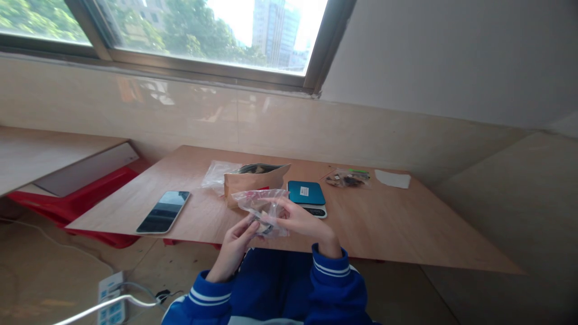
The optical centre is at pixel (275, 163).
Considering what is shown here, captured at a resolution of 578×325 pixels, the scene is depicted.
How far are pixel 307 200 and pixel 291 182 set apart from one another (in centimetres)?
11.8

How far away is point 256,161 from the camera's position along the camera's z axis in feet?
2.288

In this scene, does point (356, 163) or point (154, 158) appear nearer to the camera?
point (356, 163)

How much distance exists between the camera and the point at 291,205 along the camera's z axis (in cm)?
28.4

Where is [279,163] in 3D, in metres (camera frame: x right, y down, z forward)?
(0.020, -0.003, 0.735)

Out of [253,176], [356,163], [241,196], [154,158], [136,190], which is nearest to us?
[241,196]

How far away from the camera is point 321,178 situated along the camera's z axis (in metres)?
0.635

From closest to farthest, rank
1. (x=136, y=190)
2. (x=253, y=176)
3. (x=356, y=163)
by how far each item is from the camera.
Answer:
(x=253, y=176) < (x=136, y=190) < (x=356, y=163)

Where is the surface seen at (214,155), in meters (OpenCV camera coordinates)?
(-0.304, -0.056, 0.707)

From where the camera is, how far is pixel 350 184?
0.608m

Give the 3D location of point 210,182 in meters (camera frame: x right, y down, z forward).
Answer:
(-0.221, 0.085, 0.485)

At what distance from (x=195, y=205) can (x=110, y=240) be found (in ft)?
2.774

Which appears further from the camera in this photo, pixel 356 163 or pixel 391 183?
pixel 356 163

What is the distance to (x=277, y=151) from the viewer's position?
0.756 meters

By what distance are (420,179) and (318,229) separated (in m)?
0.864

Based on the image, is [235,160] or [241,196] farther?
[235,160]

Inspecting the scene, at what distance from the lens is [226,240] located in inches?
10.41

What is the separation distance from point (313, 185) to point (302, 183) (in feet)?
0.148

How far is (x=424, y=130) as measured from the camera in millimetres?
593

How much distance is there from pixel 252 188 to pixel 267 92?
0.469 m

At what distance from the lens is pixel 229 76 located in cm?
50.4

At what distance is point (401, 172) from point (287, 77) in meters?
0.808

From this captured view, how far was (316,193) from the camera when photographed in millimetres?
530
